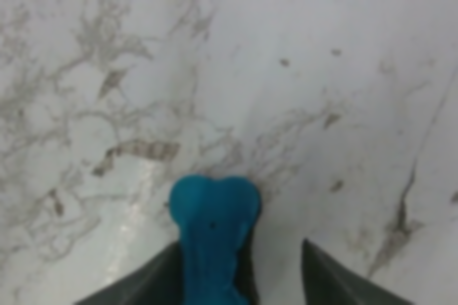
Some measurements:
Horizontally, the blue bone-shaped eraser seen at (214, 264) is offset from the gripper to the left.
